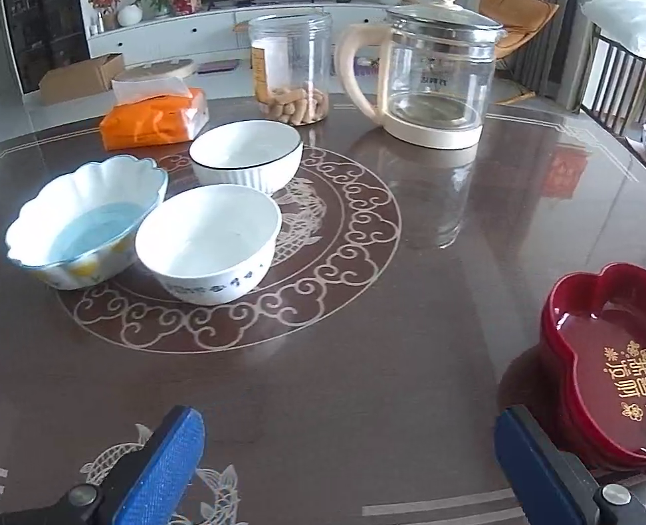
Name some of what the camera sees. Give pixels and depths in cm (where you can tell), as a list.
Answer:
- orange tissue pack (155, 118): 51.5 cm
- dark round table (341, 374): 26.9 cm
- glass kettle (431, 75)
- plain white bowl (209, 244): 33.4 cm
- dark-rimmed white bowl (246, 155): 43.2 cm

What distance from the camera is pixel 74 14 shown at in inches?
90.05

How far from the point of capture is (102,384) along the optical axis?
0.854 feet

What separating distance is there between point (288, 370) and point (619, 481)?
247 mm

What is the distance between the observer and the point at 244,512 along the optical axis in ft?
0.655

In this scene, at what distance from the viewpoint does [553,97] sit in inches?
85.98

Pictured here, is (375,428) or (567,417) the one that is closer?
(567,417)

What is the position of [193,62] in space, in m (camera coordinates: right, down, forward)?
(-0.918, -1.410, 2.529)

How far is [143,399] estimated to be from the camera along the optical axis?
0.253m

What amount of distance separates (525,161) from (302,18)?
35.8 centimetres

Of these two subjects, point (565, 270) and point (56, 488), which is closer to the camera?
point (56, 488)

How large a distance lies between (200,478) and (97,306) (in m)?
0.185

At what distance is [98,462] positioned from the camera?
8.52 inches

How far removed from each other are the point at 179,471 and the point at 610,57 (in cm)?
255.0

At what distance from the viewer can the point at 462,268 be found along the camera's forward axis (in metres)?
0.345

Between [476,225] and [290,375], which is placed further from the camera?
[476,225]

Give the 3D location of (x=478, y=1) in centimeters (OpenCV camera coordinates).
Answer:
(99.8, -177.9, 219.3)

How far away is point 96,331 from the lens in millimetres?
297
